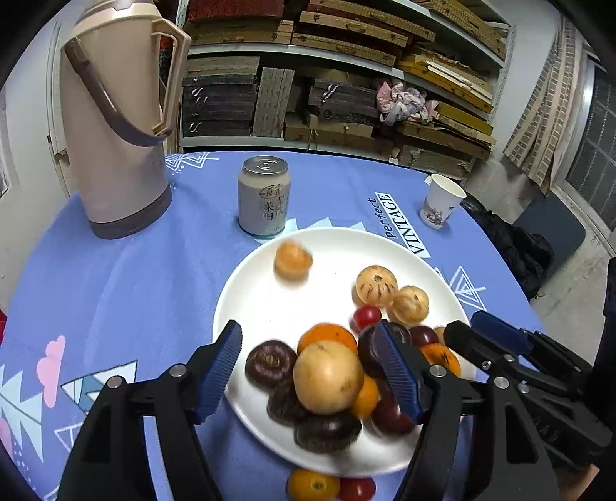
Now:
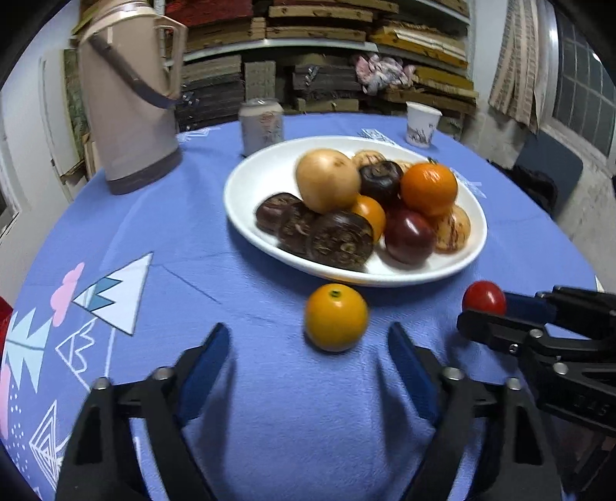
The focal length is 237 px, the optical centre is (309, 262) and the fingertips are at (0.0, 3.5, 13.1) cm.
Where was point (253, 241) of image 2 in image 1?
[238, 414]
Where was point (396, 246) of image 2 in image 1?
[380, 425]
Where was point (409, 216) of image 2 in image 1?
[399, 403]
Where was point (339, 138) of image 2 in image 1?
[349, 230]
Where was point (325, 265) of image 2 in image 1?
[310, 452]
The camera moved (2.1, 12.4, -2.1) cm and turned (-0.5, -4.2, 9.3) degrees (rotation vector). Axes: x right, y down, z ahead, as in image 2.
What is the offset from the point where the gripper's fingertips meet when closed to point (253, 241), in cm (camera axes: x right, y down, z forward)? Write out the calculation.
In image 1: (238, 414)
Lens distortion: too large to triangulate
Estimated depth ≈ 15.0 cm
Right of the camera = (x - centre x) · depth / focal length = (253 - 309) · 15.0 / 237 = -3.5 cm
Down from the camera = (y - centre y) · depth / focal length = (241 - 262) · 15.0 / 237 = -1.3 cm
From the fingertips = (right, down, depth) - fingertips = (-3.5, -1.3, 15.0) - (0.0, 3.5, 13.1) = (-3.5, -4.8, 1.9) cm
Would closing now pinch that exact spot? no
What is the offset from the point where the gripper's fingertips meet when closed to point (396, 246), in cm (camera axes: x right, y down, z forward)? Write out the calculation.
In image 1: (380, 425)
Lens distortion: too large to triangulate
Estimated depth ≈ 15.7 cm
Right of the camera ≈ 6.1 cm
Down from the camera ≈ -1.1 cm
From the fingertips = (right, down, depth) - fingertips = (6.1, -1.1, 15.7) - (0.0, 3.5, 13.1) = (6.1, -4.6, 2.6) cm
Would closing now pinch that exact spot? no
